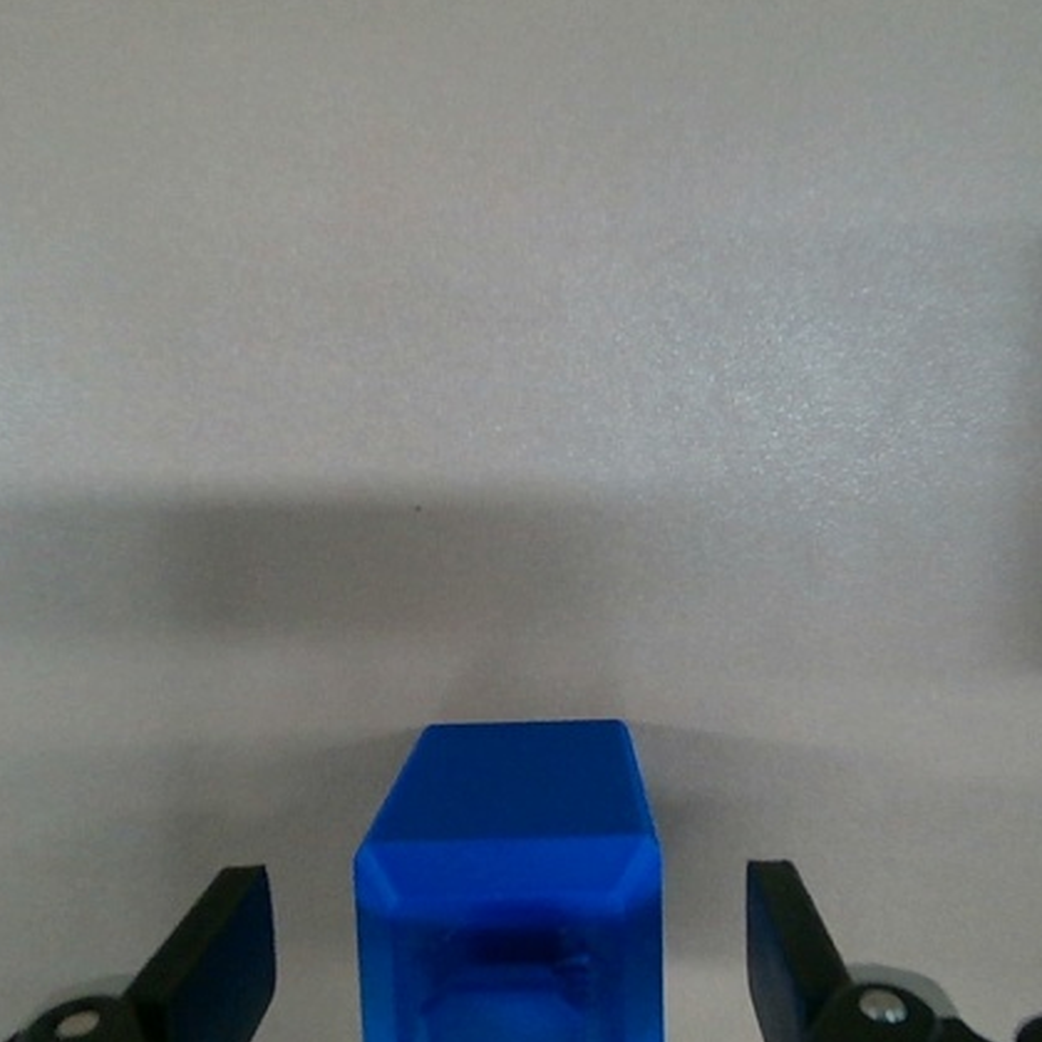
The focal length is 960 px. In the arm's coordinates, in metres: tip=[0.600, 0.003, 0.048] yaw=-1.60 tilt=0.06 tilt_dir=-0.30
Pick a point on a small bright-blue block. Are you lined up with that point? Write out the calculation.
Small bright-blue block: at (507, 862)
Spot straight below the gripper: (516, 871)
Gap right in the picture ~ -0.001 m
Gap up in the picture ~ 0.007 m
Picture right, in the arm's axes = (cos(yaw), sin(yaw)) = (cos(-1.60), sin(-1.60)) = (-0.029, -1.000)
Picture up, in the arm's axes = (-sin(yaw), cos(yaw)) = (1.000, -0.029)
Move = gap right * picture right + gap up * picture up = -0.001 * (-0.029, -1.000) + 0.007 * (1.000, -0.029) = (0.007, 0.001) m
Goal = tip + move = (0.600, 0.003) + (0.007, 0.001) = (0.607, 0.004) m
Length of the move = sqrt(0.007**2 + 0.001**2) = 0.007 m
Lined up (within 0.02 m)? 0.007 < 0.02, so yes
